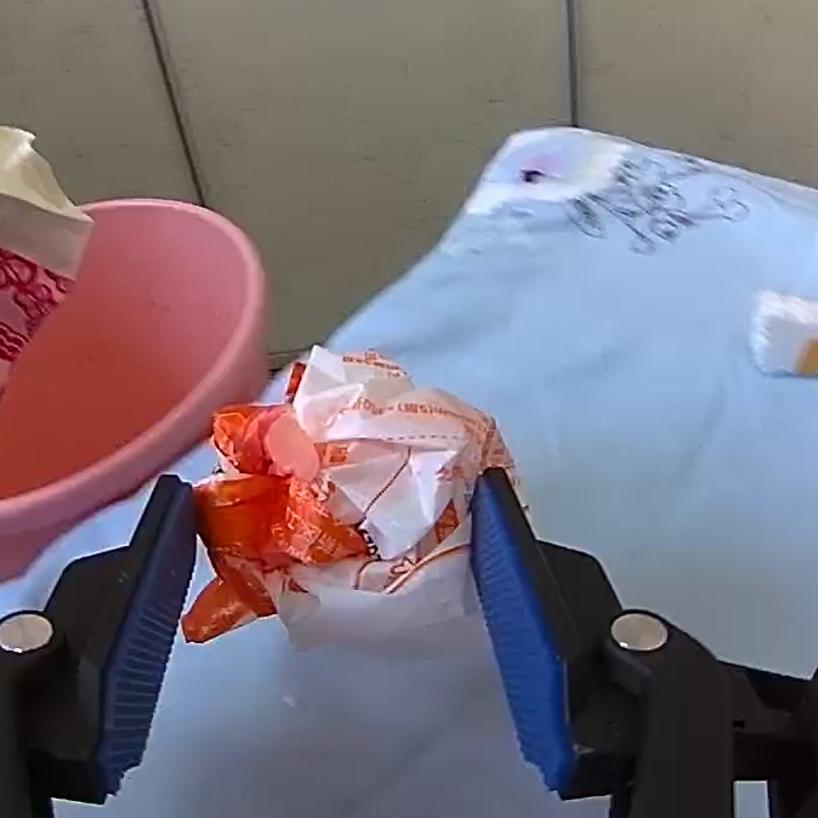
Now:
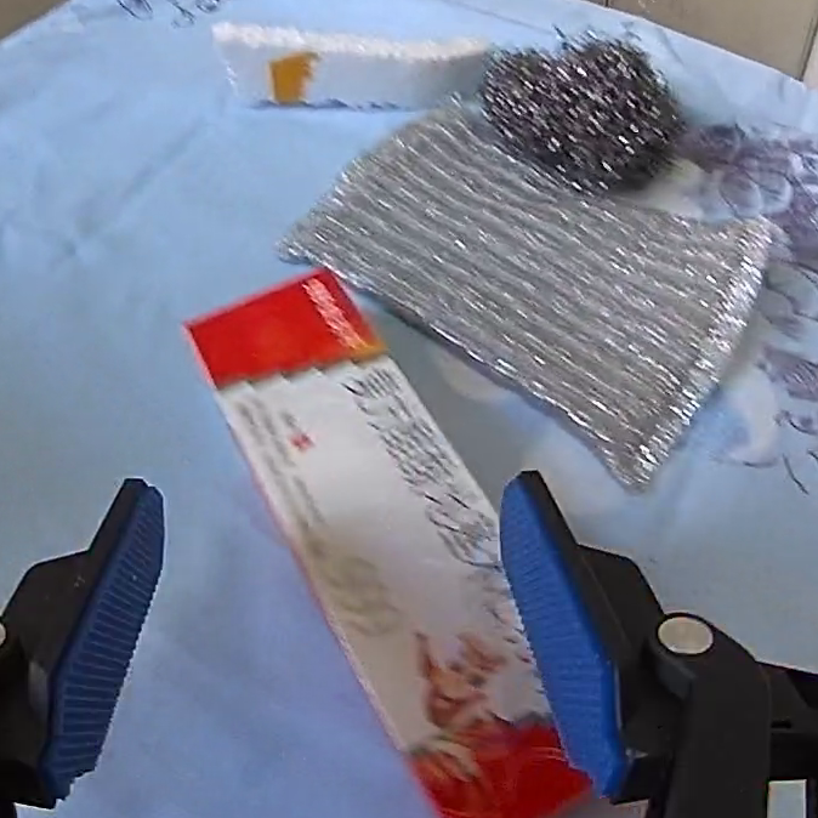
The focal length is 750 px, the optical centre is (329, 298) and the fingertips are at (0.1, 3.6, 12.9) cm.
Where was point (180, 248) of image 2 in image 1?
[758, 546]
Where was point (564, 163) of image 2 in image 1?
out of view
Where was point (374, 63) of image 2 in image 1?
out of view
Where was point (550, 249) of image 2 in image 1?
out of view
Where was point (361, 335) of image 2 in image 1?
out of view
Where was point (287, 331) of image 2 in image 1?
out of view
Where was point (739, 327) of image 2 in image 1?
out of view
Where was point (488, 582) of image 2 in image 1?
out of view
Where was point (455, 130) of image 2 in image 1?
out of view
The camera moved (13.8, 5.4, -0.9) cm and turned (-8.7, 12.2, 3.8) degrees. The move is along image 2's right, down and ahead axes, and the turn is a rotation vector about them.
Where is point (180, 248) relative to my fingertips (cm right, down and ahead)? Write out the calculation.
In image 1: (758, 546)
Lens distortion: too large to triangulate
Depth by eye ≈ 23.5 cm
Right of the camera = (x − centre x) × depth / focal length = (180 − 329) × 23.5 / 750 = -4.7 cm
Down from the camera = (y − centre y) × depth / focal length = (248 − 298) × 23.5 / 750 = -1.6 cm
From the fingertips = (right, down, depth) − fingertips = (-4.7, -1.6, 23.5) − (0.1, 3.6, 12.9) = (-4.8, -5.2, 10.6) cm
Would closing now pinch that exact spot? no
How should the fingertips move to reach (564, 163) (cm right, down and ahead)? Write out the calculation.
In image 1: out of view, so can't triangulate
Depth by eye ≈ 22.8 cm
Right of the camera ≈ 7.5 cm
Down from the camera ≈ -4.3 cm
From the fingertips = (right, down, depth) − fingertips = (7.5, -4.3, 22.8) − (0.1, 3.6, 12.9) = (7.4, -7.9, 9.9) cm
Would closing now pinch that exact spot? no
